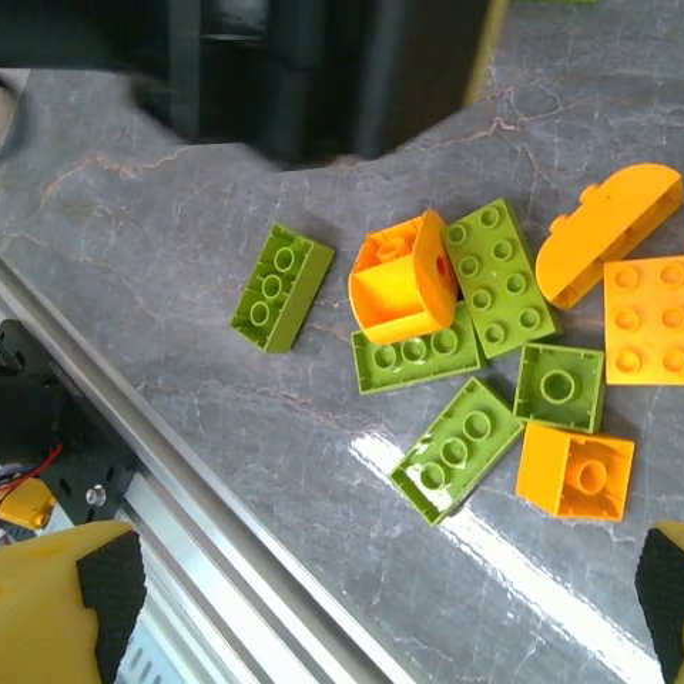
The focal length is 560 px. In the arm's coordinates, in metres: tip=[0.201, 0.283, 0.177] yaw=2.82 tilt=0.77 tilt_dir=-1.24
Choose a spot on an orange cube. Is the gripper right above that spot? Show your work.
Orange cube: pixel (574, 470)
Spot straight below the gripper: (574, 471)
Gap right in the picture ≈ 0.000 m
Gap up in the picture ≈ 0.000 m
Picture right, in the arm's axes = (cos(yaw), sin(yaw)) = (cos(2.82), sin(2.82)) = (-0.949, 0.316)
Picture up, in the arm's axes = (-sin(yaw), cos(yaw)) = (-0.316, -0.949)
Move = gap right × picture right + gap up × picture up = 0.000 × (-0.949, 0.316) + 0.000 × (-0.316, -0.949) = (0.000, 0.000) m
New position = tip + move = (0.201, 0.283) + (0.000, 0.000) = (0.201, 0.283) m
Length of the move = √(0.000² + 0.000²) = 0.000 m
Lined up (within 0.02 m)? 0.000 < 0.02, so yes
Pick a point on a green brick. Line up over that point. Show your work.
Green brick: pixel (465, 449)
Spot straight below the gripper: (574, 471)
Gap right in the picture ≈ -0.050 m
Gap up in the picture ≈ 0.007 m
Picture right, in the arm's axes = (cos(yaw), sin(yaw)) = (cos(2.82), sin(2.82)) = (-0.949, 0.316)
Picture up, in the arm's axes = (-sin(yaw), cos(yaw)) = (-0.316, -0.949)
Move = gap right × picture right + gap up × picture up = -0.050 × (-0.949, 0.316) + 0.007 × (-0.316, -0.949) = (0.045, -0.022) m
New position = tip + move = (0.201, 0.283) + (0.045, -0.022) = (0.246, 0.261) m
Length of the move = √(0.045² + (-0.022)²) = 0.050 m
Lined up to begin with (within 0.02 m)? 0.050 ≥ 0.02, so no
